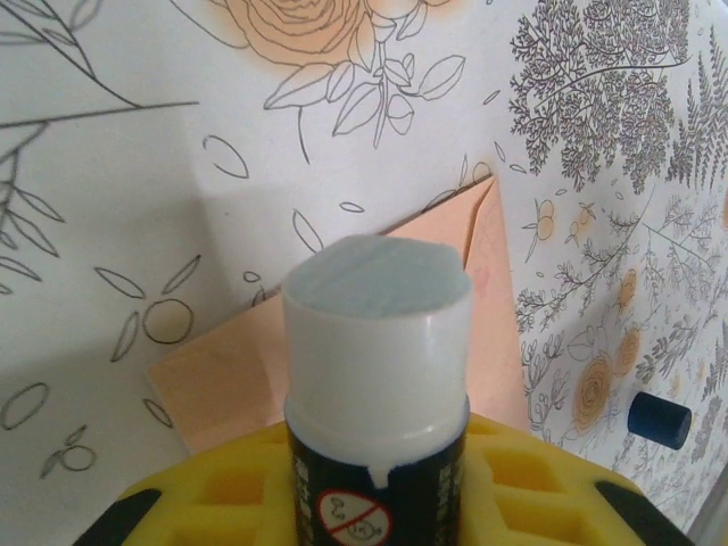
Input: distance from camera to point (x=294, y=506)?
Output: Approximately 0.061 meters.
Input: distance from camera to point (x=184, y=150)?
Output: Approximately 0.082 meters.
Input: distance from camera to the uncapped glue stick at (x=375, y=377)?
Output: Approximately 0.048 meters.
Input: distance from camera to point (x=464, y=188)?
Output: Approximately 0.133 meters.
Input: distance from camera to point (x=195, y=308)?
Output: Approximately 0.088 meters.
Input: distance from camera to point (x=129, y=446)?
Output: Approximately 0.085 meters.
